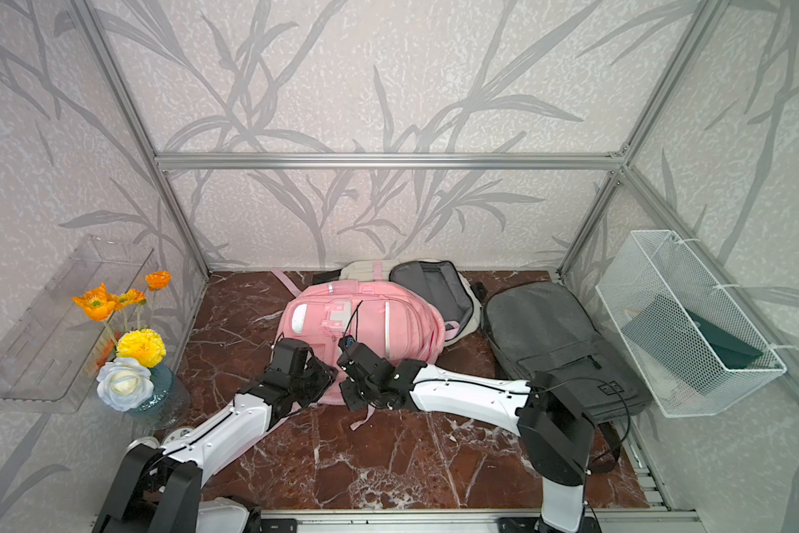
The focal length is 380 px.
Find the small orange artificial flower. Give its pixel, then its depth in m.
(155, 281), 0.750 m
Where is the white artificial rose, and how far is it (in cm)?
(134, 387), 61.3 cm
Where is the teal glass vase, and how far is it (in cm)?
(161, 412), 88.6 cm
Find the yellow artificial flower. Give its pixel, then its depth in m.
(146, 346), 0.681 m
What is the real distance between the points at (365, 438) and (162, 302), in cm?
66.6
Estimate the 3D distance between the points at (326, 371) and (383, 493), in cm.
29.2
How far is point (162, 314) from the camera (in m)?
1.044
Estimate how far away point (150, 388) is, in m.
0.632
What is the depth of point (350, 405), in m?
0.766
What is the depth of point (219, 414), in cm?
55.4
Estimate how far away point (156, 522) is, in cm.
41.5
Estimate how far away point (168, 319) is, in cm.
107.2
